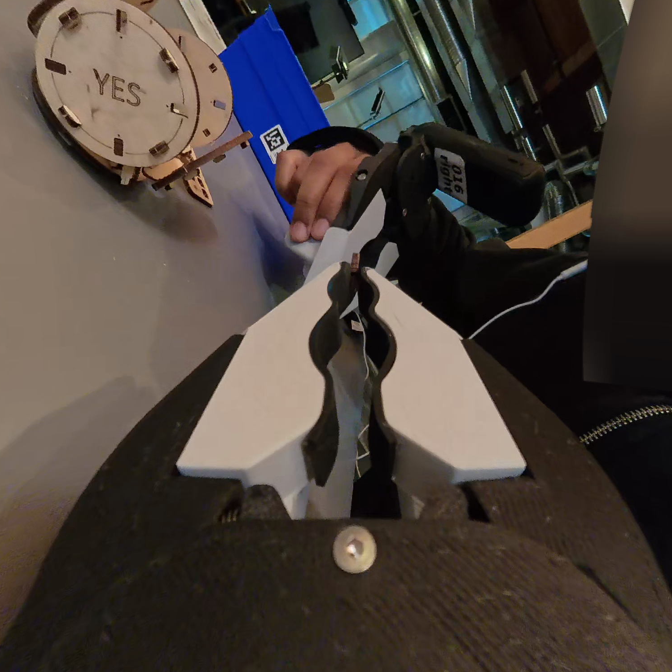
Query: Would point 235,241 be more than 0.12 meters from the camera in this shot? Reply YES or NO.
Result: YES
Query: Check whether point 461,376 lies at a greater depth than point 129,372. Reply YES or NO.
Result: NO
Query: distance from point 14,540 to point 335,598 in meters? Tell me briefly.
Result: I get 0.075 meters.
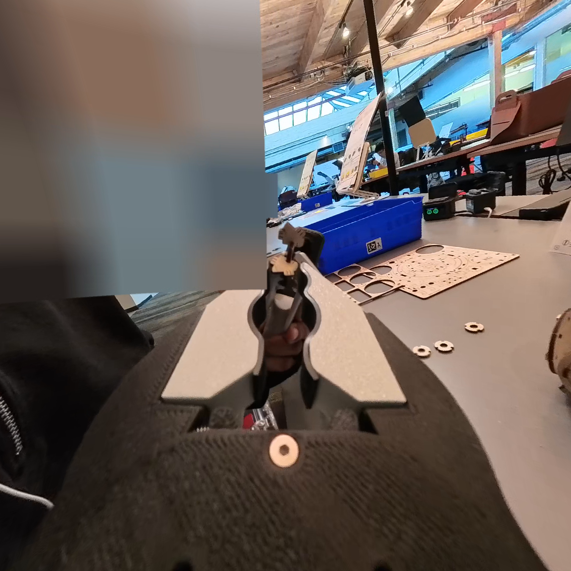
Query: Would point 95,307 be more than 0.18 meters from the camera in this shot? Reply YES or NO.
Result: YES
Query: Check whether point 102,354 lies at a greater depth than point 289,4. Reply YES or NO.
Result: NO
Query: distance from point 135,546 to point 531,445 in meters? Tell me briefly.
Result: I get 0.241 meters.
